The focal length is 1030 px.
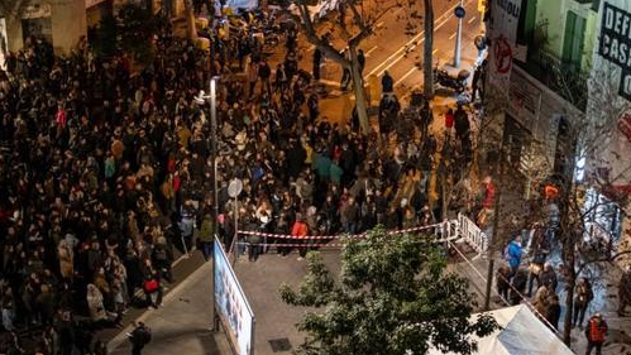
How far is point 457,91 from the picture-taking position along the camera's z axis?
35.8 meters

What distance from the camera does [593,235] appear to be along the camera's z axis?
76.8 feet

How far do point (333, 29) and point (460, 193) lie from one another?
639 inches

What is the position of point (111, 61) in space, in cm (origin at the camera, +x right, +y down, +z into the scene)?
(-710, -405, 3534)

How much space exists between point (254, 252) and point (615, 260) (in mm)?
8133

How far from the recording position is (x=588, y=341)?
22219 mm

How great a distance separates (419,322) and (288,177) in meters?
11.5

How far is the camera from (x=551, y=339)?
732 inches

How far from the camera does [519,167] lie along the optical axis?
27.2 meters

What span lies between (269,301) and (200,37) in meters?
20.3

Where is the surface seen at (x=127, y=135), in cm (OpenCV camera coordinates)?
(-505, -110, 2734)

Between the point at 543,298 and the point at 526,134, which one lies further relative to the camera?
the point at 526,134

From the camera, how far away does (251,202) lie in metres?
25.7

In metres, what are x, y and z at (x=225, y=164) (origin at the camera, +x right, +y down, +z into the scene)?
(-2.34, -0.33, 26.78)

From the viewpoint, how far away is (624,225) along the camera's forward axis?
24.1 m

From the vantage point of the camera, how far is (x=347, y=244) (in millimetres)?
16948

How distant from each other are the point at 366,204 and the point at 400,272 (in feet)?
29.1

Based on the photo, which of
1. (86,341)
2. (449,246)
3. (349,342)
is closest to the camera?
(349,342)

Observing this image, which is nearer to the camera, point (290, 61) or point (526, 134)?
point (526, 134)

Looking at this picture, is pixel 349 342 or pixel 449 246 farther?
pixel 449 246

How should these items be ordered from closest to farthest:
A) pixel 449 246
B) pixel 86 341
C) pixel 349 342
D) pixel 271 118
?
pixel 349 342 < pixel 86 341 < pixel 449 246 < pixel 271 118

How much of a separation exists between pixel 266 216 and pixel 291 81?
375 inches

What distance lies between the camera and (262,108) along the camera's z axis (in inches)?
1216
